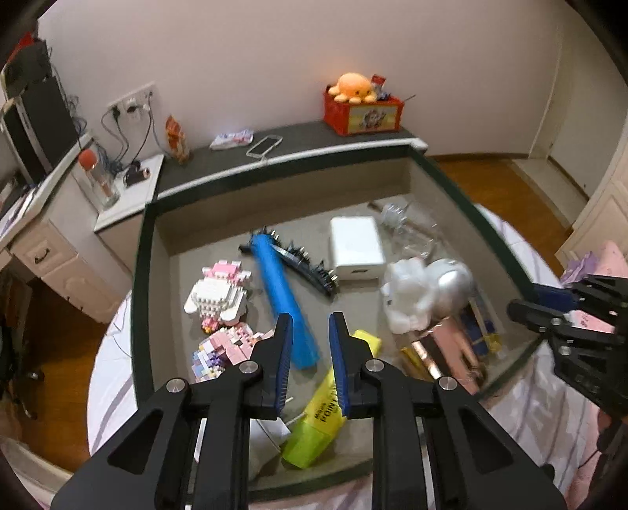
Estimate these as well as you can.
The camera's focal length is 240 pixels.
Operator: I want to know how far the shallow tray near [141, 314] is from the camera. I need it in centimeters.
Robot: Around 13.3 centimeters.
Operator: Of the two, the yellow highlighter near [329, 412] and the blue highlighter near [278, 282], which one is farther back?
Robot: The blue highlighter.
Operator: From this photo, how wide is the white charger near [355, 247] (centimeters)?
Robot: Around 4.2 centimeters.
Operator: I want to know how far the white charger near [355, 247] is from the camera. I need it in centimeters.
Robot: Around 18.7 centimeters.
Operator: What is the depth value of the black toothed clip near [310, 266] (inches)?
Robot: Around 7.6 inches.
